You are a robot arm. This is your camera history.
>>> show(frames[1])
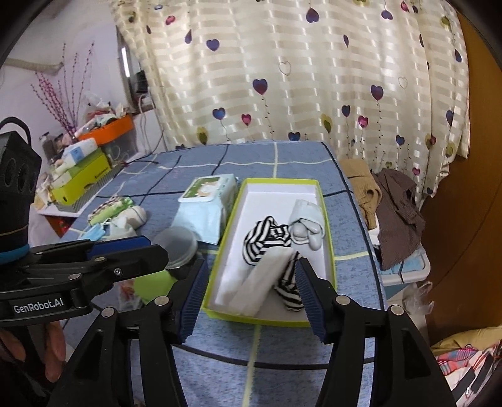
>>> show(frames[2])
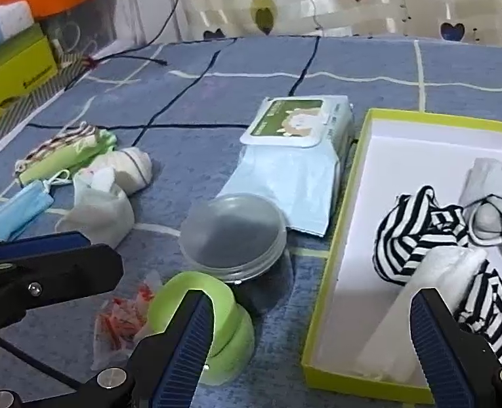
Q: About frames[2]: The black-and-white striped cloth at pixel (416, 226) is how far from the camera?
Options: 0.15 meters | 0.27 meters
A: 0.27 meters
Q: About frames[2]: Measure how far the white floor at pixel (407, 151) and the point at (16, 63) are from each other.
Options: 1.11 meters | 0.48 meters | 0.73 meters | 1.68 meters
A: 0.73 meters
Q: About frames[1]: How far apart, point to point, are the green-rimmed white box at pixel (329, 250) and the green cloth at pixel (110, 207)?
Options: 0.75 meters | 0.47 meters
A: 0.47 meters
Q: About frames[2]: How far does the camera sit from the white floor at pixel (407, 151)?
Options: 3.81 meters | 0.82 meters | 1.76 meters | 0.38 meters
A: 0.38 meters
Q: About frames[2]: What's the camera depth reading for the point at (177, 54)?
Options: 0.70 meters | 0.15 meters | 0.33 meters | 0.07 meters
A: 0.70 meters
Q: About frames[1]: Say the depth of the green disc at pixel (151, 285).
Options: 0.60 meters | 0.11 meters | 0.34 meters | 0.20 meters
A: 0.20 meters
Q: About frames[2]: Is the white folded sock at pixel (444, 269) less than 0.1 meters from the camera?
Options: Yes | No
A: No
